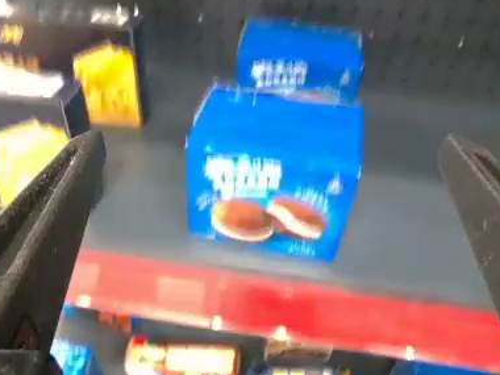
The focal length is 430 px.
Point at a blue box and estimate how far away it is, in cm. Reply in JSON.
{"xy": [274, 146], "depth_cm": 27.2}
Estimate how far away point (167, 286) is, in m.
0.31
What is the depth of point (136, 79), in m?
0.40
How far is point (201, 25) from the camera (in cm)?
48.4
